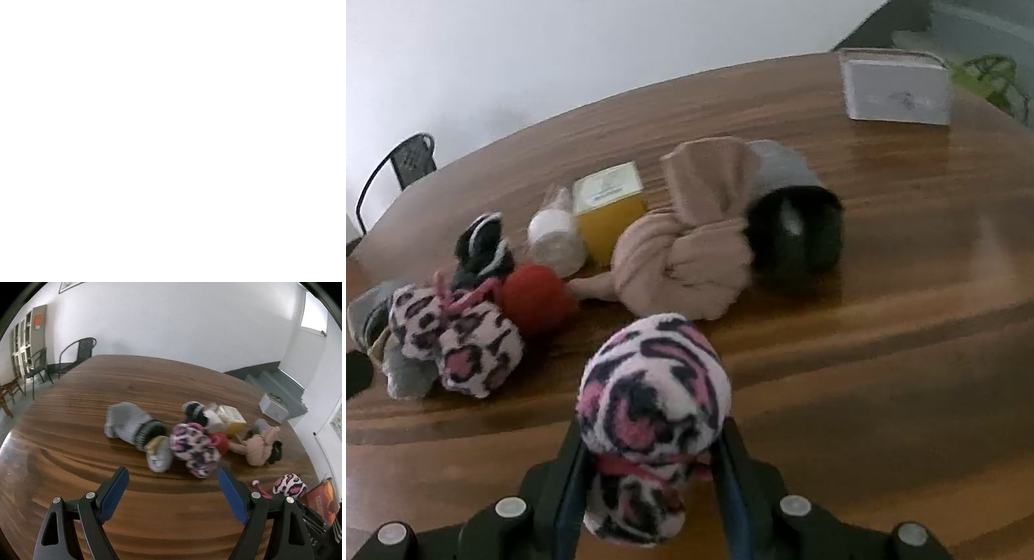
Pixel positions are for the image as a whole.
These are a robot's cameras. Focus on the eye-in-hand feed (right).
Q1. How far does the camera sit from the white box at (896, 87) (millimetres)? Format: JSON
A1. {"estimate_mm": 314}

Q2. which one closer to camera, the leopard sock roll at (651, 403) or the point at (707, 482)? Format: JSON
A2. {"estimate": "leopard sock roll at (651, 403)"}

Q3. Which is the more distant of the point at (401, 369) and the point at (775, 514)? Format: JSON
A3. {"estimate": "point at (401, 369)"}

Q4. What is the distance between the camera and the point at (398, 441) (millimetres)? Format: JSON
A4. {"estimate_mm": 192}

